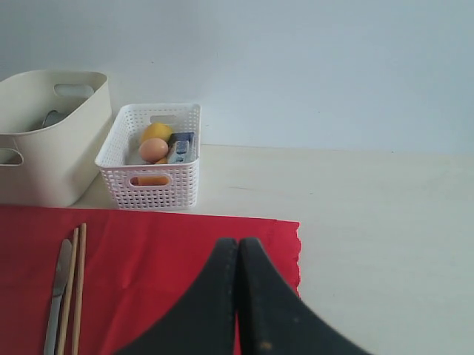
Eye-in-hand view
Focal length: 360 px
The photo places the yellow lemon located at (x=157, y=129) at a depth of 665 mm.
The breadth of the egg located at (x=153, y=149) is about 51 mm.
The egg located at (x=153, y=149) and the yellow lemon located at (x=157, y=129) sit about 56 mm from each other.
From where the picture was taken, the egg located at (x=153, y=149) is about 624 mm away.
